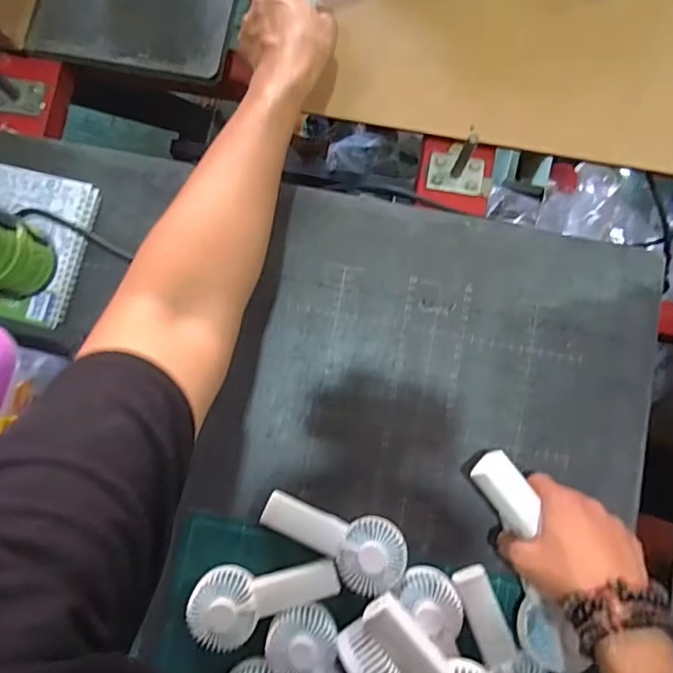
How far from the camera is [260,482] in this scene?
53.8 centimetres

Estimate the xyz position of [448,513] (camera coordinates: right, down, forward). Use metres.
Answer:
(0.109, 0.174, 0.533)

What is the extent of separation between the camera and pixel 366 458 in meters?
0.54

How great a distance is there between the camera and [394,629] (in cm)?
46.2

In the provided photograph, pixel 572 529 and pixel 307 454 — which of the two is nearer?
pixel 572 529

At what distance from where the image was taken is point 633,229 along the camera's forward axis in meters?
1.12

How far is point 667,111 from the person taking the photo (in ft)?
1.91

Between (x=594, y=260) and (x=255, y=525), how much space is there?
439 mm

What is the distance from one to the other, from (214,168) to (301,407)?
0.836 feet

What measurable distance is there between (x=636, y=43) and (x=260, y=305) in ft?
1.64

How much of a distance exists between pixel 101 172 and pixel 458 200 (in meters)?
0.39

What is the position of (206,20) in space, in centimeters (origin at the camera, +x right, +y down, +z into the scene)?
(-14.6, -35.4, 59.5)

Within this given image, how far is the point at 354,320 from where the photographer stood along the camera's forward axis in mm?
555

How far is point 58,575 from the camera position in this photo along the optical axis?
0.588ft

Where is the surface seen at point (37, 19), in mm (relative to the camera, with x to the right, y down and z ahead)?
(-336, -356, 593)

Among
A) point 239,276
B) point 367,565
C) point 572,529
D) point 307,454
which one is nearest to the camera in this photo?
point 239,276

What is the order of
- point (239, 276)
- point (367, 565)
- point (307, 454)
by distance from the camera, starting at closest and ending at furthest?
point (239, 276), point (367, 565), point (307, 454)

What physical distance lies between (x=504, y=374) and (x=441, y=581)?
208mm

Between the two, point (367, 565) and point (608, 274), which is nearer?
point (367, 565)

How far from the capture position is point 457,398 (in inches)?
21.58

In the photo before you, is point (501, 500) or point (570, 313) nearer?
point (501, 500)

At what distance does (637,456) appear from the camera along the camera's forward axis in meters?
0.53

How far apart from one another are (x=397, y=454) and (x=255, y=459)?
0.14m
